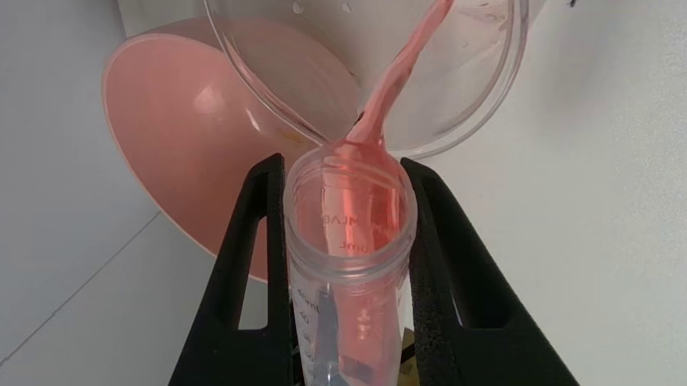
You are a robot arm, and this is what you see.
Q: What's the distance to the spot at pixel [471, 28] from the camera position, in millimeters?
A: About 216 mm.
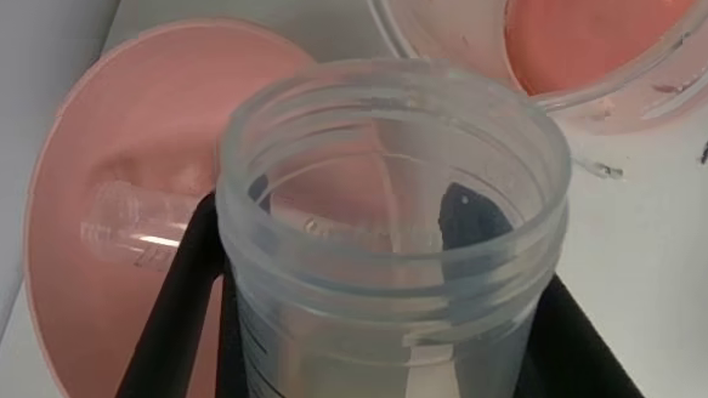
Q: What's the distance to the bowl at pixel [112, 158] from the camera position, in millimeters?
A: About 292 mm.
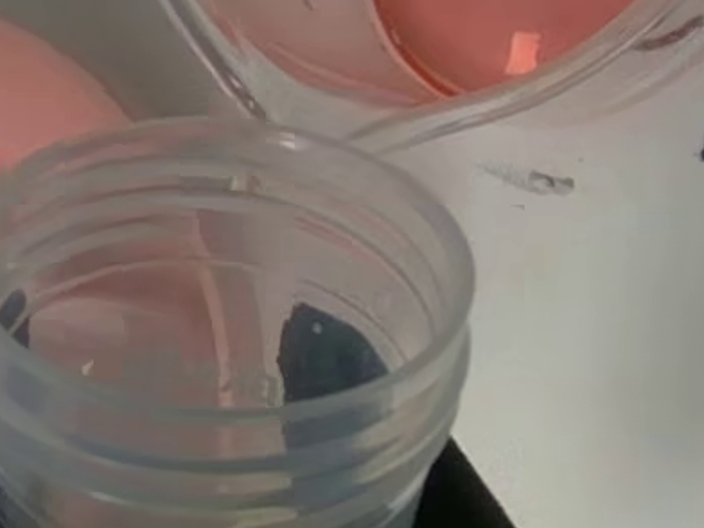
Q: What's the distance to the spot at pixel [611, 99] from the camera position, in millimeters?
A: About 251 mm.
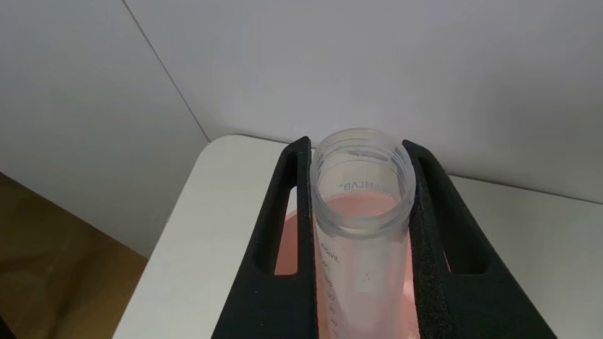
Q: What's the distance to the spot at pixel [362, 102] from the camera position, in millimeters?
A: About 272 mm.
